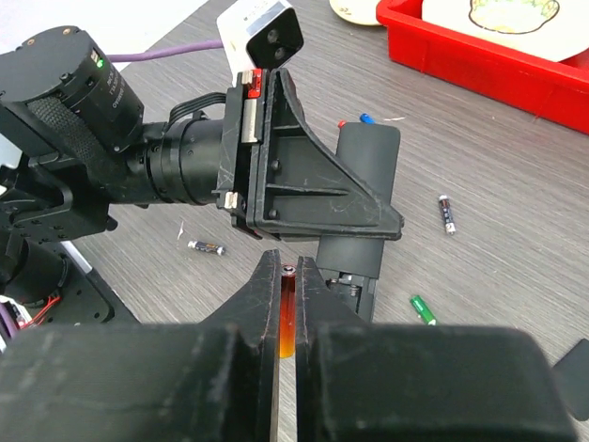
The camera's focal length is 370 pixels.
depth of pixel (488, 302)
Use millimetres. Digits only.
335
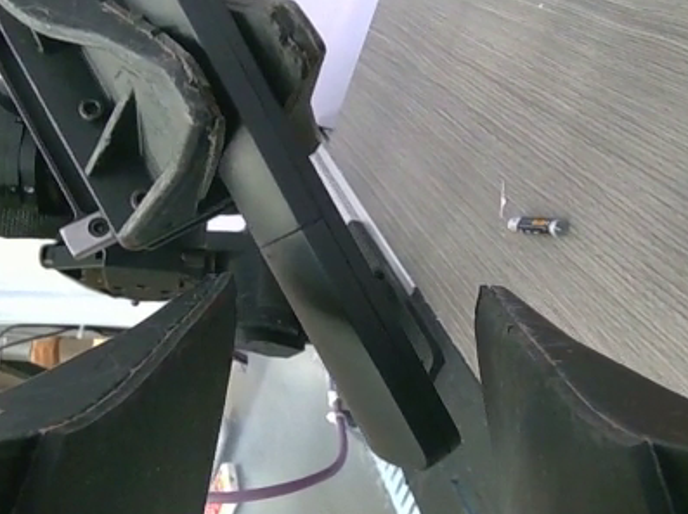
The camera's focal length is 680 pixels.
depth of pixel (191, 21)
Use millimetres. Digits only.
126
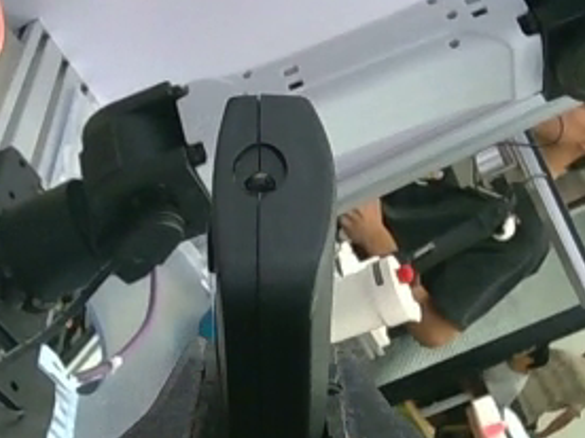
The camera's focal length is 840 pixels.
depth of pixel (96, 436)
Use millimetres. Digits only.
531
